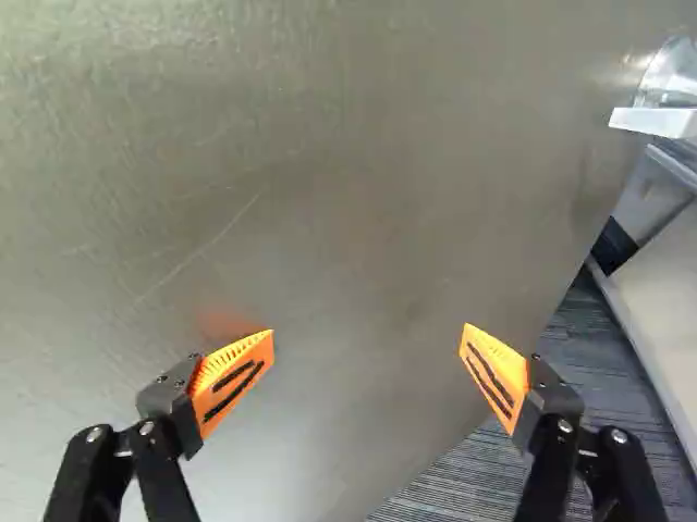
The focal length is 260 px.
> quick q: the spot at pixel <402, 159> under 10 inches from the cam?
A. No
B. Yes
B.
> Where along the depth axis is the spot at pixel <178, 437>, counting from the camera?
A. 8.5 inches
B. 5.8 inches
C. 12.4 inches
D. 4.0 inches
D.
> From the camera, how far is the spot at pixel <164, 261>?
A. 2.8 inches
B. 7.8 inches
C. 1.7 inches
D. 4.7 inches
D.
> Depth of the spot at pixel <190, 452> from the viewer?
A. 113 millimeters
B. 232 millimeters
A.
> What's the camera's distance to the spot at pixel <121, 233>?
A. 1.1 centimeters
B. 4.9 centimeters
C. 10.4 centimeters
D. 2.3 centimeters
C.
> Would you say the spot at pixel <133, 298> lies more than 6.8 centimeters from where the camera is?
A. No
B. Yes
B.
